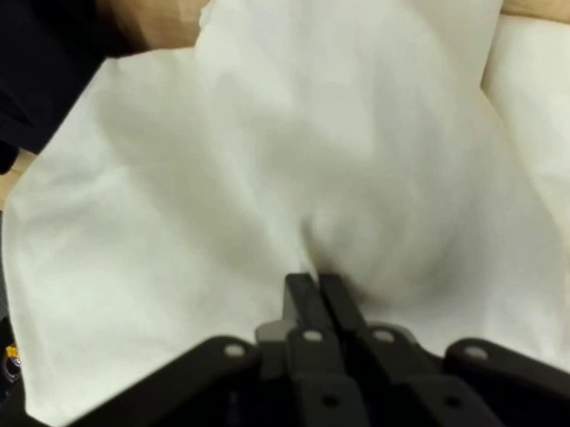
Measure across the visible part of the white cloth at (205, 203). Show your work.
Actual span ~ 18.2 cm
Endpoints: (5, 210), (536, 193)
Span in the image = sqrt((536 - 5)**2 + (210 - 193)**2) = 531 px
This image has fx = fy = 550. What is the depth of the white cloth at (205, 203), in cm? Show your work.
Depth = focal length * actual span / span in the image = 550 * 18.2 / 531 = 18.9 cm
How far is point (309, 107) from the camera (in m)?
0.182
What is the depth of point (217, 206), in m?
0.190
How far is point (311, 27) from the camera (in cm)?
18.0
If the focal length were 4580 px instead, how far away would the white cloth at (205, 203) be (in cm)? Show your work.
Depth = focal length * actual span / span in the image = 4580 * 18.2 / 531 = 157.0 cm
